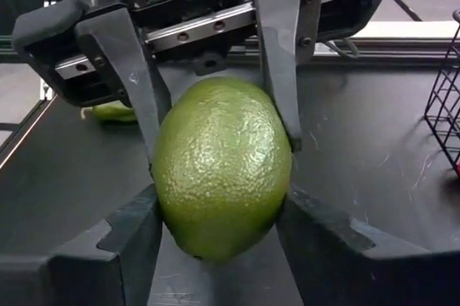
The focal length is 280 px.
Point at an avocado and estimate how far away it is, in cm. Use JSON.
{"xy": [221, 165], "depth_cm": 8.2}
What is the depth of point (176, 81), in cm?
44.2
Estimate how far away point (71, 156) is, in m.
0.34
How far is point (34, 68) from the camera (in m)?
0.15
